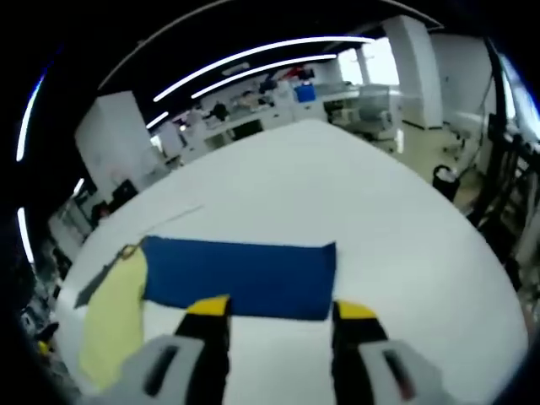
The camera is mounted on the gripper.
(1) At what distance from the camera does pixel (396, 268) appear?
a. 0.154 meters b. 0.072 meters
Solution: a
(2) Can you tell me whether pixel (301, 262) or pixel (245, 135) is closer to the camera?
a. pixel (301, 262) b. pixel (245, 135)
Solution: a
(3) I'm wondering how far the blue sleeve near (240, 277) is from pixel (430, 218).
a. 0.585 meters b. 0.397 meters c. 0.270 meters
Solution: c
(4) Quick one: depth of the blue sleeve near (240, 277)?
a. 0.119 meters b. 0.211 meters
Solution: b
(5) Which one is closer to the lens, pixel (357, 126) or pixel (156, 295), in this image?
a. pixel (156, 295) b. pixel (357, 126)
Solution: a
